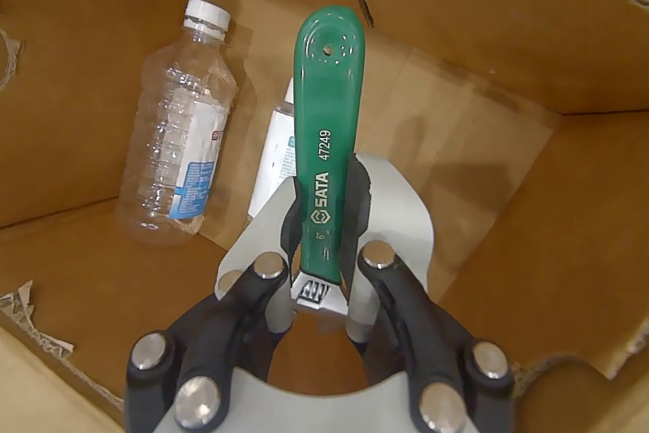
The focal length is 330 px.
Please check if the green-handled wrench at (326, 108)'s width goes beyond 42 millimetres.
No
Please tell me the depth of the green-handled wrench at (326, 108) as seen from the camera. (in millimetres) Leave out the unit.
102
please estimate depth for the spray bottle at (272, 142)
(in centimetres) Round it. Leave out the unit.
23
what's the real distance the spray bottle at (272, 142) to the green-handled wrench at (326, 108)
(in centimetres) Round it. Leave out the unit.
14
